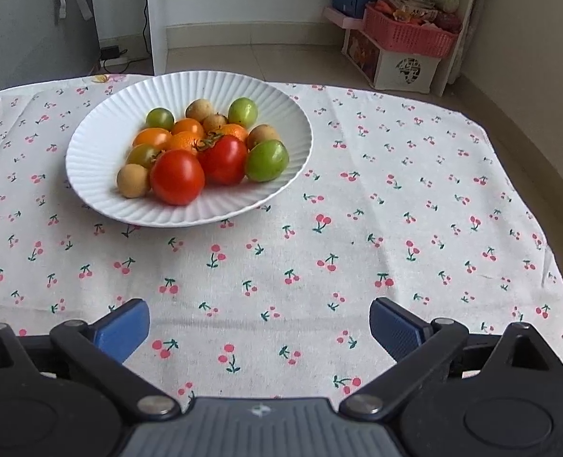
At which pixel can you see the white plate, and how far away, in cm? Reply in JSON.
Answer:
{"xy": [91, 163], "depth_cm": 26.0}

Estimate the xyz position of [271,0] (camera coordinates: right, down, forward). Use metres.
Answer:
(-0.027, -0.857, 1.133)

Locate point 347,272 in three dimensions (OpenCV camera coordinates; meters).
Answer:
(0.048, 0.032, 0.254)

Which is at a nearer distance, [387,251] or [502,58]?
[387,251]

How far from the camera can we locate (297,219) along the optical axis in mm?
280

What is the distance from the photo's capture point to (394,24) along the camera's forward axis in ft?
2.94

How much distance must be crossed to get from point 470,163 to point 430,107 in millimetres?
112

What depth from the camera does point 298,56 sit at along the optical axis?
1.22 m

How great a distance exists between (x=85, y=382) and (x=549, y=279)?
1.139 feet

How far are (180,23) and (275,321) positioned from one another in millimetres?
1283

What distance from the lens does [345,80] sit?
1.13 m

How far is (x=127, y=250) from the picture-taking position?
248mm

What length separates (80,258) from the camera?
23.5 cm

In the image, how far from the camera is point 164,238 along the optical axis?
257mm

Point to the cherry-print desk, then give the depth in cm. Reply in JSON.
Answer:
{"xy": [405, 201], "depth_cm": 30.1}

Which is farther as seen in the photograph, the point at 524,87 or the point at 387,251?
the point at 524,87

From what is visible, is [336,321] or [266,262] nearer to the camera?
[336,321]

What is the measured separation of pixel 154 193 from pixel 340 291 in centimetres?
14.9

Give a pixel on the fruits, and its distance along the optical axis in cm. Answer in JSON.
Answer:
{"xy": [205, 149], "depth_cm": 25.3}

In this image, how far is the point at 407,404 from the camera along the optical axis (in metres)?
0.06
